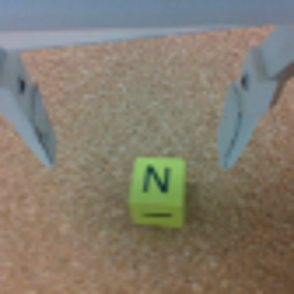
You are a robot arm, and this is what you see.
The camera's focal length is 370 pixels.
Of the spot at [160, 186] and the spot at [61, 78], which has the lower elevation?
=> It's the spot at [61, 78].
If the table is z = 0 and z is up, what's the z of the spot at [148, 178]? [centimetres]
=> Its height is 3.3 cm.
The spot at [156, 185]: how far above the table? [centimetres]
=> It's 3.3 cm up.
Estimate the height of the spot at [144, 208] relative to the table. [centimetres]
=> It's 2.7 cm up.
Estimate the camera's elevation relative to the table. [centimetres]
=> It's 24.4 cm up.
